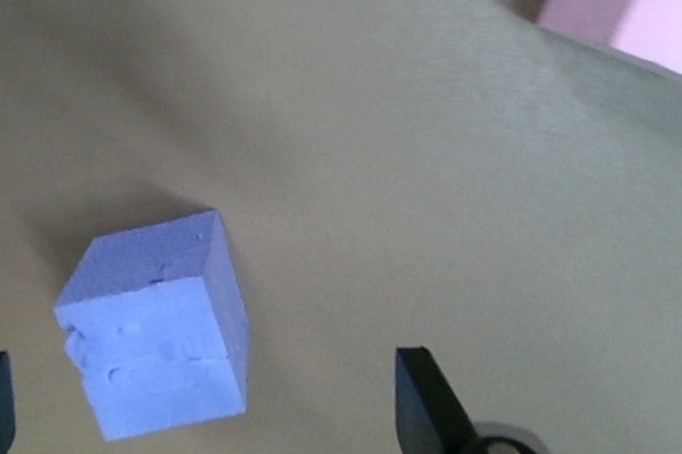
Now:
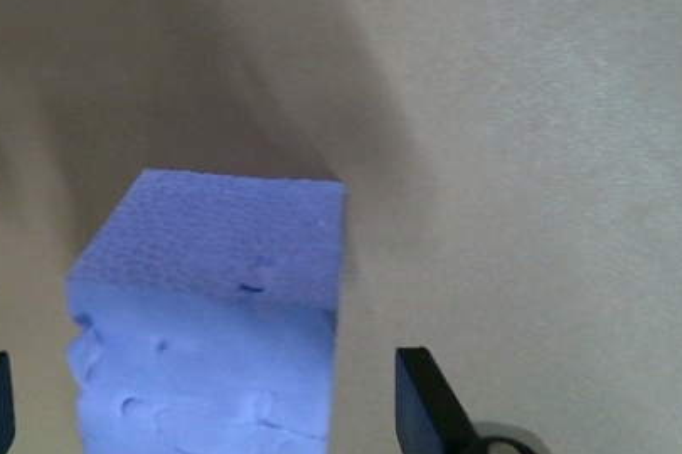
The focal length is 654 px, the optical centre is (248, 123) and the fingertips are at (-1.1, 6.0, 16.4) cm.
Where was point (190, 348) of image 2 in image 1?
[134, 326]
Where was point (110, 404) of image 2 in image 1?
[101, 377]
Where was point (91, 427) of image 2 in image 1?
[95, 396]
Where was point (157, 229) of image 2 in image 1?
[103, 267]
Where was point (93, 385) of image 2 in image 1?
[88, 368]
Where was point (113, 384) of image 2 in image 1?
[99, 363]
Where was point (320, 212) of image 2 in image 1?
[200, 230]
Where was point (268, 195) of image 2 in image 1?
[170, 230]
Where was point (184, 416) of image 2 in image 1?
[145, 370]
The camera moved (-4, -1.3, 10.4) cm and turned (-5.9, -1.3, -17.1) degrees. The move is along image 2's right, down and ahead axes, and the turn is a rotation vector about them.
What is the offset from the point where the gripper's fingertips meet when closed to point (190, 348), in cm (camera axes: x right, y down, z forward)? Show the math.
In image 1: (134, 326)
Lens distortion: small
Corrected for the turn = (134, 326) rotated by (5.9, 1.3, 17.1) degrees = (108, 216)
Disparity in y = 216 - 348 = -132 px
Pixels from centre = 216 - 123 = 93 px
Depth = (focal length × move down - pixels from centre × move ahead) / disparity = (654 × (-1.3) - 93 × 10.4) / (-132) = (-850.2 - 967.2) / (-132) = -1817.4 / (-132) = 13.8 cm
Right of the camera = (x - centre x) × depth / focal length = (190 - 248) × 13.8 / 654 = -1.2 cm
Down from the camera = (y - centre y) × depth / focal length = (348 - 123) × 13.8 / 654 = 4.7 cm
Offset = (right, down, depth) - fingertips = (-1.2, 4.7, 13.8) - (-1.1, 6.0, 16.4) = (-0.1, -1.3, -2.6) cm
Between the fingers? maybe
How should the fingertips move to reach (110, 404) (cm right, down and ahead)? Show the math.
In image 1: (101, 377)
Lens distortion: small
Corrected for the turn = (101, 377) rotated by (5.9, 1.3, 17.1) degrees = (65, 252)
Disparity in y = 252 - 404 = -152 px
Pixels from centre = 252 - 123 = 129 px
Depth = (focal length × move down - pixels from centre × move ahead) / disparity = (654 × (-1.3) - 129 × 10.4) / (-152) = (-850.2 - 1341.6) / (-152) = -2191.8 / (-152) = 14.4 cm
Right of the camera = (x - centre x) × depth / focal length = (110 - 248) × 14.4 / 654 = -3.0 cm
Down from the camera = (y - centre y) × depth / focal length = (404 - 123) × 14.4 / 654 = 6.2 cm
Offset = (right, down, depth) - fingertips = (-3.0, 6.2, 14.4) - (-1.1, 6.0, 16.4) = (-1.9, 0.2, -2.0) cm
Between the fingers? yes
